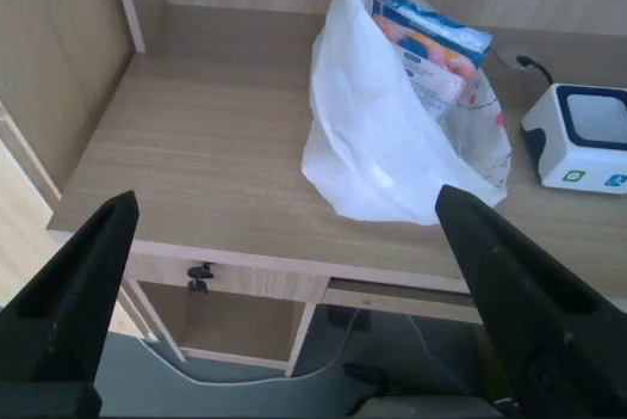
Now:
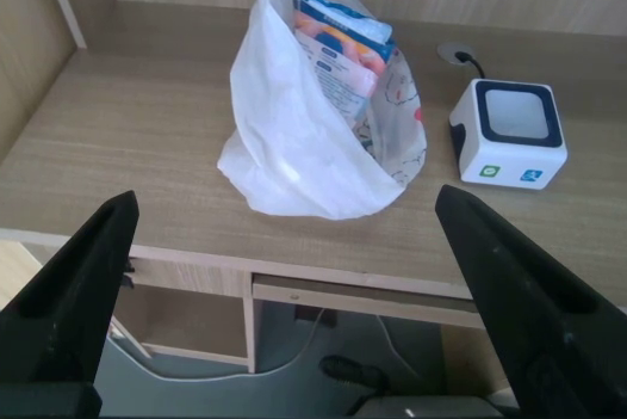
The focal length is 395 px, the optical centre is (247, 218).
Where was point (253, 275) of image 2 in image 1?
[331, 280]
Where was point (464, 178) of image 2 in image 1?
[545, 183]
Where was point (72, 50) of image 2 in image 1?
[130, 54]
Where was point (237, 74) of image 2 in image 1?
[321, 78]
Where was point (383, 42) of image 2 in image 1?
[480, 50]
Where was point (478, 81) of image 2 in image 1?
[558, 86]
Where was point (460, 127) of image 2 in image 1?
[537, 131]
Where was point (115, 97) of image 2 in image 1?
[181, 101]
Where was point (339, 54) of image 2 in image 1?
[423, 59]
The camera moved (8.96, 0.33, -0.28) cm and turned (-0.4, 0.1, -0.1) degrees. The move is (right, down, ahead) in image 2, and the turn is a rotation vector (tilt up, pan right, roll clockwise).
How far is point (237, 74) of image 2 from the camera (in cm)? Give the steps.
Match in image 1: (321, 78)
Lens distortion: small
With the camera's turn undone = (321, 78) rotated by (0.4, -0.1, 0.1) degrees = (321, 75)
Shift in x = 321 - 237 = 84 px
Pixels from centre = 321 - 247 = 74 px
Depth = (focal length * move right - pixels from centre * move ahead) / shift = (395 * 8.96 - 74 * (-0.28)) / 84 = (3539.2 - (-20.72)) / 84 = 3559.92 / 84 = 42.4 cm
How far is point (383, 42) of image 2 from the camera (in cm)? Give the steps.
Match in image 1: (480, 50)
Lens distortion: small
With the camera's turn undone = (480, 50) rotated by (0.4, -0.1, 0.1) degrees = (480, 47)
Shift in x = 480 - 383 = 97 px
Pixels from centre = 480 - 247 = 233 px
Depth = (focal length * move right - pixels from centre * move ahead) / shift = (395 * 8.96 - 233 * (-0.28)) / 97 = (3539.2 - (-65.24)) / 97 = 3604.44 / 97 = 37.2 cm
